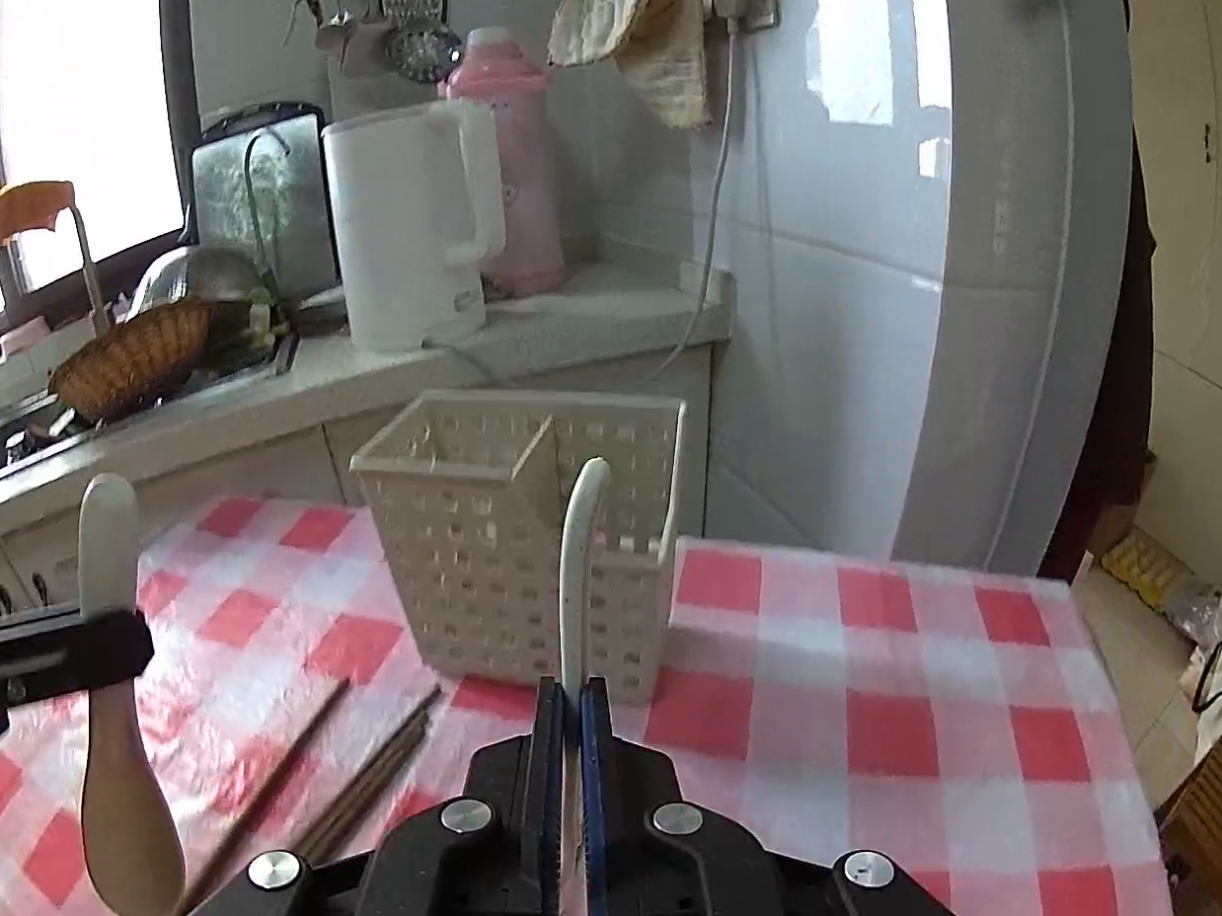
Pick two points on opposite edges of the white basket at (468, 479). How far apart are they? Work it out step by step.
True span: about 16.2 cm
Edges: (500, 678), (521, 392)
Apparent span = sqrt((521 - 500)^2 + (678 - 392)^2) = 287 px
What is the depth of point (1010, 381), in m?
0.437
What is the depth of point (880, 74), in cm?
31.4
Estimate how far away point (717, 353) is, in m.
0.694
